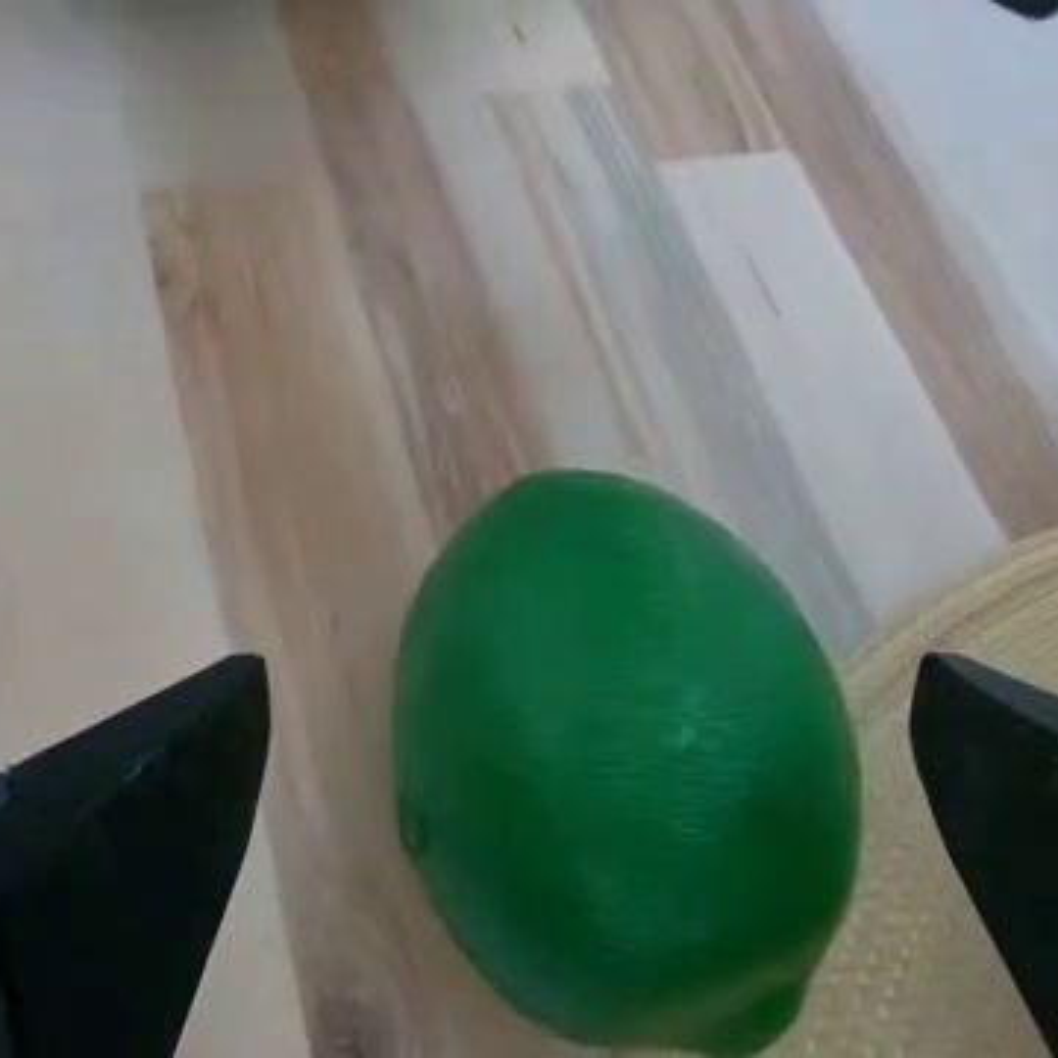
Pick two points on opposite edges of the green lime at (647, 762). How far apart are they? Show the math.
Physical span ≈ 6.7 cm
Edge pixels: (395, 762), (856, 762)
Apparent span = 856 − 395 = 461 px
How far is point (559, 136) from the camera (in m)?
0.256
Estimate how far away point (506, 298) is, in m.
0.229
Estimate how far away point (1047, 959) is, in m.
0.084
